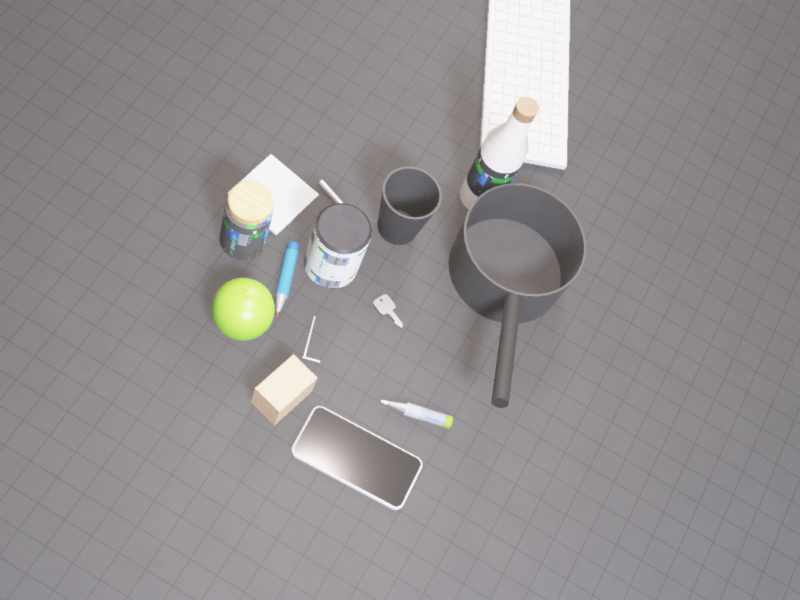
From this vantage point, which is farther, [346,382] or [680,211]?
[680,211]

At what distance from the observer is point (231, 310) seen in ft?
5.195

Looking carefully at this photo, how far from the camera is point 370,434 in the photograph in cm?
161.6

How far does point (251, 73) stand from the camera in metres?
1.821

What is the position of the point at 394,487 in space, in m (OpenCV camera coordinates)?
(-0.007, 0.236, 1.592)

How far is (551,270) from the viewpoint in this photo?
5.843 feet

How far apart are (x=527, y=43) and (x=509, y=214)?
30.6cm

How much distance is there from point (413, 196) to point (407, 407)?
30.1 centimetres

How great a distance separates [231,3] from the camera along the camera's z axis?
6.121 feet

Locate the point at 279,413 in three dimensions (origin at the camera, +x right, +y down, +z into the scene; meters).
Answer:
(-0.149, 0.141, 1.566)

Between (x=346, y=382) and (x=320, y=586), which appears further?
(x=346, y=382)

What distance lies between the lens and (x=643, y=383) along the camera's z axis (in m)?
1.740

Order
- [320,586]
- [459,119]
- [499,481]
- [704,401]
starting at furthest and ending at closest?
[459,119], [704,401], [499,481], [320,586]

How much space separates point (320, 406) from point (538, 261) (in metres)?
0.389

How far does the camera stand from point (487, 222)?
179.3 centimetres

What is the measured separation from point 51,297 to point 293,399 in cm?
34.0

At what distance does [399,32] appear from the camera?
1908mm
